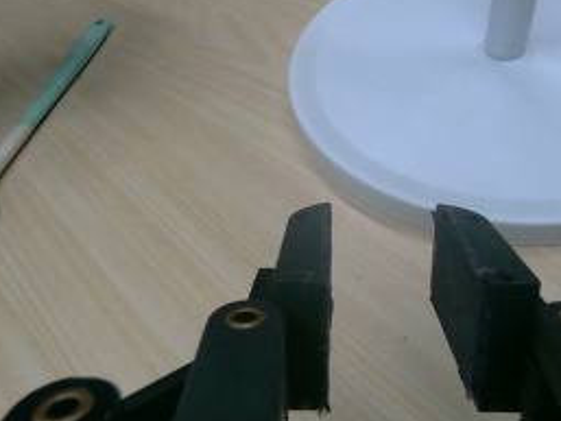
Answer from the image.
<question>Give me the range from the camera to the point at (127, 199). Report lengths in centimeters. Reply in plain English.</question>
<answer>Its depth is about 22.3 centimeters.</answer>
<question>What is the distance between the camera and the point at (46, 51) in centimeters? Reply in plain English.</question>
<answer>I'd say 32.9 centimeters.</answer>
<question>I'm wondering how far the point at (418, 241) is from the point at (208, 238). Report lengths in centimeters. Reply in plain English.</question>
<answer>The distance is about 8.4 centimeters.</answer>
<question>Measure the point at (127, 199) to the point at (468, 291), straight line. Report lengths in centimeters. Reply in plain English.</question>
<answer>That's roughly 18.0 centimeters.</answer>
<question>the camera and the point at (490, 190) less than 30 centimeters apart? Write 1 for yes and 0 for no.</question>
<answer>1</answer>
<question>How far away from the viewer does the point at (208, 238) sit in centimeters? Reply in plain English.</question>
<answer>19.8 centimeters or so.</answer>
